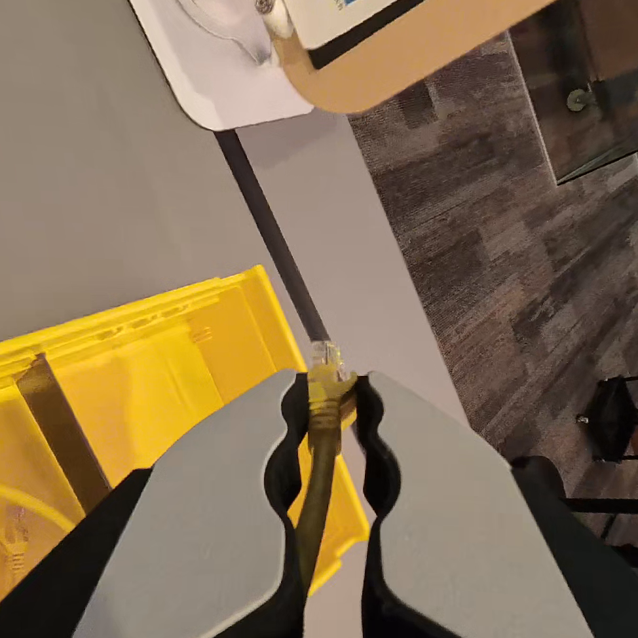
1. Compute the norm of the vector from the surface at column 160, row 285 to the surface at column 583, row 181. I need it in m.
3.004 m
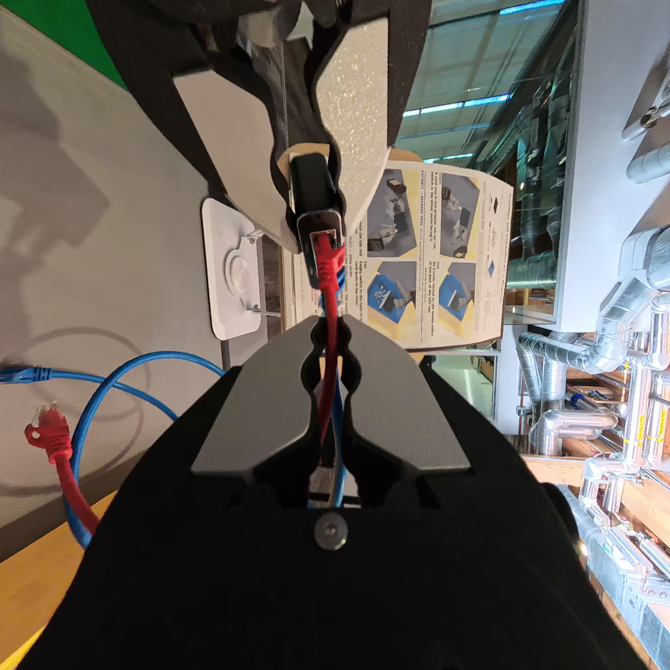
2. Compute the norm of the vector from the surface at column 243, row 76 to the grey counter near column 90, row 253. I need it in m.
0.273 m
